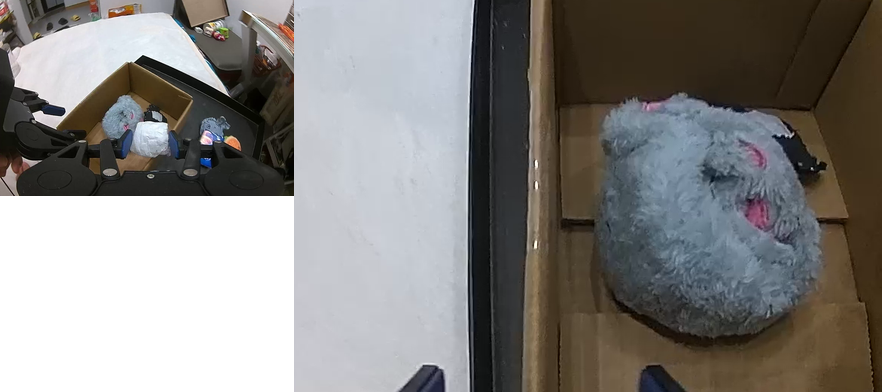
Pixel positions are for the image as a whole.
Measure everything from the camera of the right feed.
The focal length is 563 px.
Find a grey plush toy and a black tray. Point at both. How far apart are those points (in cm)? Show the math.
Grey plush toy: at (700, 239), depth ≈ 17.9 cm
Black tray: at (497, 194), depth ≈ 26.9 cm
Difference across the image ≈ 7.7 cm
Depth difference = 26.9 - 17.9 = 9.0 cm
Total distance = sqrt(difference across the image^2 + depth difference^2) = sqrt(7.7^2 + 9.0^2) = 11.8 cm
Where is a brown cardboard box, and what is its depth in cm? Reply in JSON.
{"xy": [700, 28], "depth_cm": 23.5}
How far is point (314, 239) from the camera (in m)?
0.268
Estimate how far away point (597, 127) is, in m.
0.277
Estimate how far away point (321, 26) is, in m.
0.338
